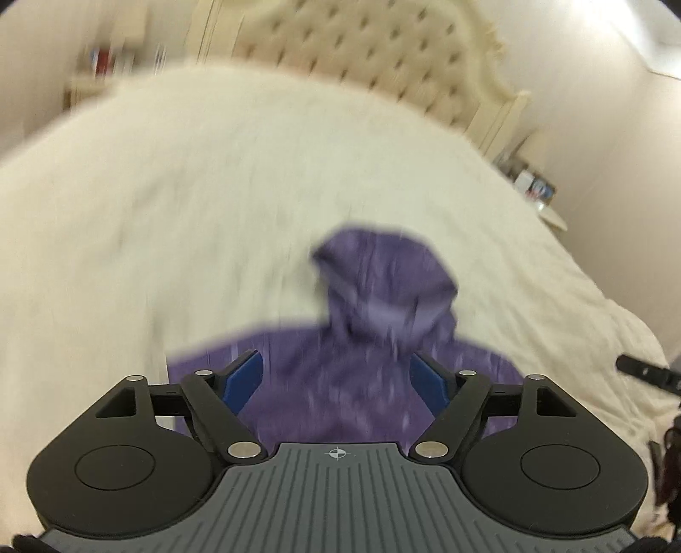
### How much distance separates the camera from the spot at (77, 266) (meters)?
Looks like 0.268 meters.

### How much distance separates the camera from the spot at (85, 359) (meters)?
Looks like 0.225 meters.

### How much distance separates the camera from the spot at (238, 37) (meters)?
Looks like 0.978 meters.

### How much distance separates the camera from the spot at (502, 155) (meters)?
Looks like 1.382 meters.

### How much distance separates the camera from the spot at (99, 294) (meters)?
Looks like 0.269 meters.

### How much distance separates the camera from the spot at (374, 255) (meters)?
Looks like 0.476 meters.

